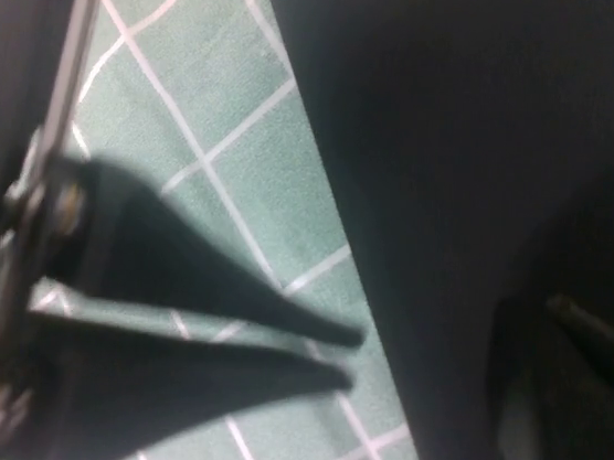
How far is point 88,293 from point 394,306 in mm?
67

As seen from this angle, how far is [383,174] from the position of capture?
0.15 meters

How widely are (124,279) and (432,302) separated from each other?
66mm

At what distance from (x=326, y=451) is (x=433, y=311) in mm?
71

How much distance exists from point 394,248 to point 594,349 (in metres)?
0.06

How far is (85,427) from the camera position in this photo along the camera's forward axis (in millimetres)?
125

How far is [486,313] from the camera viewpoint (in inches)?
5.55

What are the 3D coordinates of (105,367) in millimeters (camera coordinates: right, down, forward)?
(-37, 26, 124)

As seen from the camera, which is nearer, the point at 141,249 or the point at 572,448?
the point at 572,448

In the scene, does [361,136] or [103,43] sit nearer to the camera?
[361,136]

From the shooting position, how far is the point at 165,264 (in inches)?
5.20

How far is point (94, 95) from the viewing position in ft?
0.77

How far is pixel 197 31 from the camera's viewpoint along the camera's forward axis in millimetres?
211

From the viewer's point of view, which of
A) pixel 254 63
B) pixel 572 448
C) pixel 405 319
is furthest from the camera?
pixel 254 63

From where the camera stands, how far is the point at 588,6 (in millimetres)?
128

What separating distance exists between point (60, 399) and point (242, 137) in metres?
0.11

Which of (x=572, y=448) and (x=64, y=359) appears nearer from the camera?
(x=572, y=448)

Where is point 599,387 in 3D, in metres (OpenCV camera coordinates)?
(0.036, 0.019, 0.083)

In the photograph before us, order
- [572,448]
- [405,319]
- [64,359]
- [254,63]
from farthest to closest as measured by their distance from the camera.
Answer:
1. [254,63]
2. [405,319]
3. [64,359]
4. [572,448]

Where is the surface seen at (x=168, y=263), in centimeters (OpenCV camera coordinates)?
(-2.8, 0.7, 13.2)

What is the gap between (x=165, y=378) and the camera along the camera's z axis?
13.1 cm

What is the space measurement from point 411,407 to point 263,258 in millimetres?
72

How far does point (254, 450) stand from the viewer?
8.18 inches
